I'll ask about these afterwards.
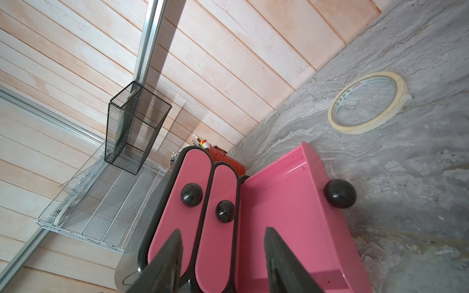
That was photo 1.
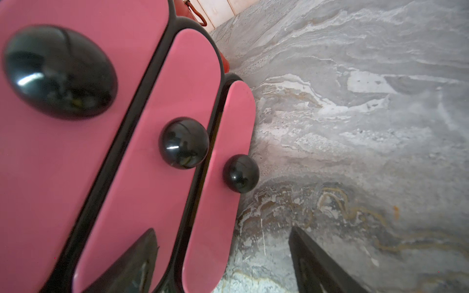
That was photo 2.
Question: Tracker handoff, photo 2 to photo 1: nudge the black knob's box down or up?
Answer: down

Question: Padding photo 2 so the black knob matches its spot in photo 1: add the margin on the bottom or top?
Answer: top

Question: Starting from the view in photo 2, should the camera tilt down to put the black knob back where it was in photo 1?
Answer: no

